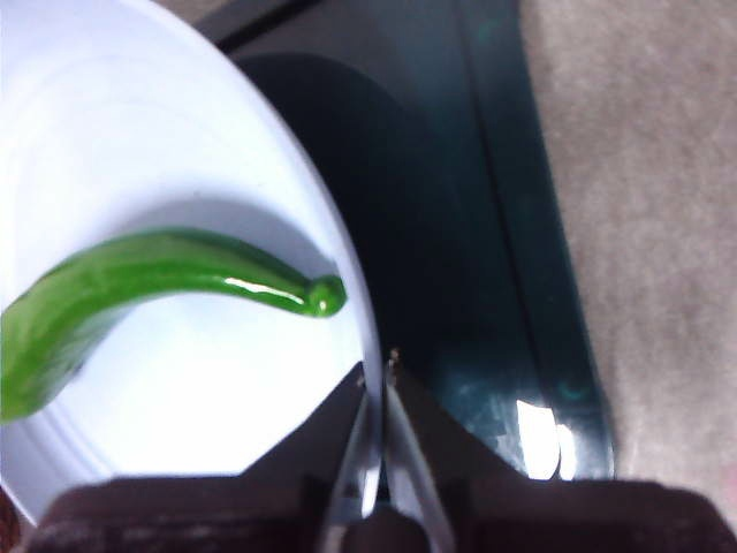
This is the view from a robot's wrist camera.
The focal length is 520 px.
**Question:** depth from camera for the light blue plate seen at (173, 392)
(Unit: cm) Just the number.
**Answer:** 19.1

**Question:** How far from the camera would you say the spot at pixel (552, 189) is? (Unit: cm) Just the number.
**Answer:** 12.5

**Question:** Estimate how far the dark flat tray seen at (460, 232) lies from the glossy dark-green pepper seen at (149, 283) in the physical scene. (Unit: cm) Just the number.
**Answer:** 9.1

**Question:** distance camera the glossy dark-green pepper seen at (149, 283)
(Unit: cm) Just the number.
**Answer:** 15.3

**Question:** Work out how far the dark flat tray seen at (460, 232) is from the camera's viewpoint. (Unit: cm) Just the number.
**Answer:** 14.1

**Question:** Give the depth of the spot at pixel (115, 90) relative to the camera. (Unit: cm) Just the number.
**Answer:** 15.7

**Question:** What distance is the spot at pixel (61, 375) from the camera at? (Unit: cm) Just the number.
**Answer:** 19.5

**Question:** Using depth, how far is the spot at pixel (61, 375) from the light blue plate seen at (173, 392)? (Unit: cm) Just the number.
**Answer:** 4.4

